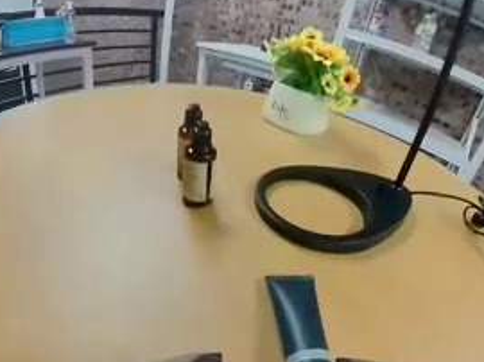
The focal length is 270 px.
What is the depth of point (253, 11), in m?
2.12
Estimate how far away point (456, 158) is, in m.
1.39
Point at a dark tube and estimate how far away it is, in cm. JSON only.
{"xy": [298, 353], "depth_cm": 14.8}
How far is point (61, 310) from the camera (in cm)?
14.6
